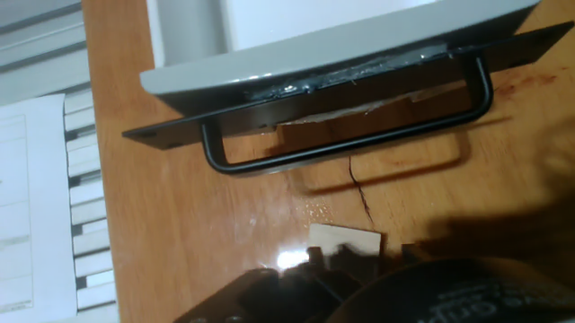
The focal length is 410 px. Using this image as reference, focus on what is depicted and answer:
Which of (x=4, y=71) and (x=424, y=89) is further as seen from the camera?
(x=4, y=71)

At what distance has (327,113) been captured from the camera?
0.21 metres

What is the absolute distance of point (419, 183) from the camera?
33.2 centimetres

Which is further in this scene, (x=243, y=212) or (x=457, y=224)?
(x=243, y=212)

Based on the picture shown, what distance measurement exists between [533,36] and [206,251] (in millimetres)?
279

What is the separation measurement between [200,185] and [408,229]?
180 millimetres

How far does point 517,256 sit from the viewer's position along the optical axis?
0.31 m

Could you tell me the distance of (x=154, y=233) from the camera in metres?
0.35

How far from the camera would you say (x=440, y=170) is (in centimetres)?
33.2

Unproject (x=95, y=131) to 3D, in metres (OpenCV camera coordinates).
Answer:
(-0.187, -0.030, 0.385)

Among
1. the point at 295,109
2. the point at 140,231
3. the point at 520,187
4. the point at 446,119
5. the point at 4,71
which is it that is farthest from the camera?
the point at 4,71

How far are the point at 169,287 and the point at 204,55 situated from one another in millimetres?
211

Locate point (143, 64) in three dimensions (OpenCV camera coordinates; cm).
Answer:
(-14.3, -9.4, 38.9)

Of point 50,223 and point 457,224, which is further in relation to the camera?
point 50,223

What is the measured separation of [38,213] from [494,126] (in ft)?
1.34

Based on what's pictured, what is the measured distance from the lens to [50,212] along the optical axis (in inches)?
14.78

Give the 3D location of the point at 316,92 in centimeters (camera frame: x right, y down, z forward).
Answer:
(1.0, -3.1, 18.1)

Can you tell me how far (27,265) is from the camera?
1.207 feet

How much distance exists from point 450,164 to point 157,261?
0.849ft

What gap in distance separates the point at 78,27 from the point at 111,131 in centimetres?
12.1

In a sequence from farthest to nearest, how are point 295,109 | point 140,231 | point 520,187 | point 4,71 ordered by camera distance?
point 4,71
point 140,231
point 520,187
point 295,109

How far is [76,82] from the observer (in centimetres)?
39.9

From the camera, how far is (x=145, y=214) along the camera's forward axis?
0.36 metres
